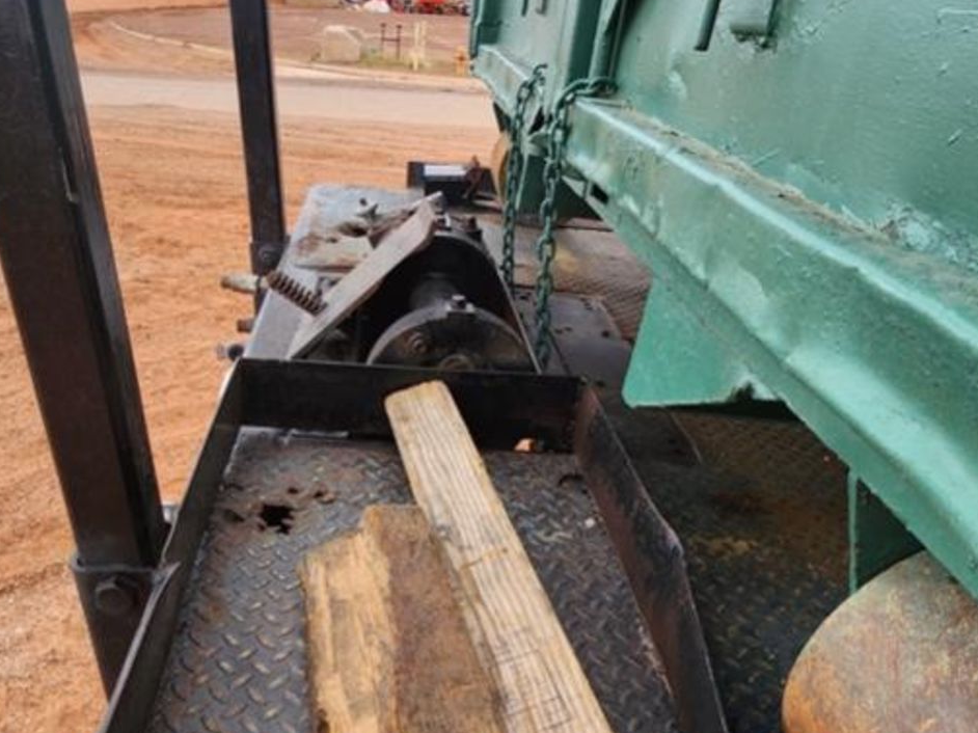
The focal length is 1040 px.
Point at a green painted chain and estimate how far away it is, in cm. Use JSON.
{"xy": [550, 204], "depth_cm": 135.6}
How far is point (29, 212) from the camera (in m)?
0.855
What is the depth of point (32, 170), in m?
0.839
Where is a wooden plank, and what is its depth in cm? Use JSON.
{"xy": [535, 680], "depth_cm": 86.1}
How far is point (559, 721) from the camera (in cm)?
82.7
